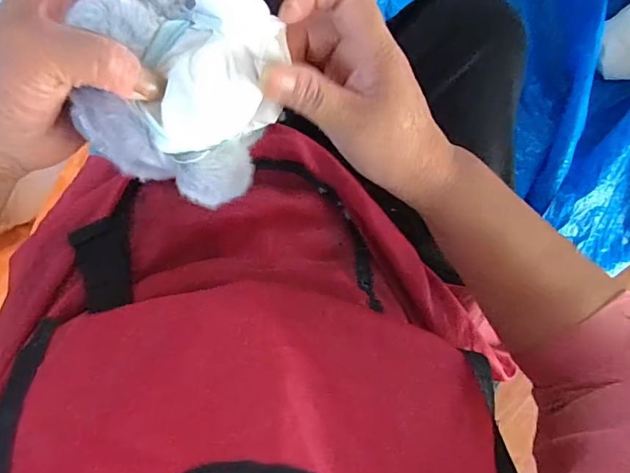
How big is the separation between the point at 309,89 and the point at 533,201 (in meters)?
0.664

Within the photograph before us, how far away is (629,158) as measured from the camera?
0.801m

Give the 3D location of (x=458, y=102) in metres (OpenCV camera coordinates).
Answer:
(0.124, -0.115, 0.405)

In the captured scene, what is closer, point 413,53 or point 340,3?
point 340,3

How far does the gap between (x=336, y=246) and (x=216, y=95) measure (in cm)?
18.8

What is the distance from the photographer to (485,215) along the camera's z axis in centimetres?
27.3

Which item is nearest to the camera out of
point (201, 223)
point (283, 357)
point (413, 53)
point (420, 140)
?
point (283, 357)

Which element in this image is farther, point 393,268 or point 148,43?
point 393,268

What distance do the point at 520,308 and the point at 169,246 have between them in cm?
25.3

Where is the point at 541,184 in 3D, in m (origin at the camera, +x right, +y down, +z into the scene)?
(0.381, -0.087, 0.788)

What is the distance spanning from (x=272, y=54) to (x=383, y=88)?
6.1 cm

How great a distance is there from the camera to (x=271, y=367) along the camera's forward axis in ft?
0.668

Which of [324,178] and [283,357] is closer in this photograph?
[283,357]

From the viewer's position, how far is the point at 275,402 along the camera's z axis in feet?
0.606

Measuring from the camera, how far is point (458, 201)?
0.277m

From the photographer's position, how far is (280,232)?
15.43 inches

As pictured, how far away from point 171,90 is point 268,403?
150 mm

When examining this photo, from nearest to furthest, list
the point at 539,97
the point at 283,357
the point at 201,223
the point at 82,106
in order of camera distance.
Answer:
the point at 283,357 < the point at 82,106 < the point at 201,223 < the point at 539,97

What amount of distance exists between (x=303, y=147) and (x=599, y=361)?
10.48 inches

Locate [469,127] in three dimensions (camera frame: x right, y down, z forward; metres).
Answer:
(0.132, -0.093, 0.403)

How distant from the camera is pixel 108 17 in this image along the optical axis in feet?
0.710

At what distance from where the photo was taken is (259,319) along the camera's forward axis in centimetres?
23.7

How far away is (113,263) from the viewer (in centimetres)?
36.1
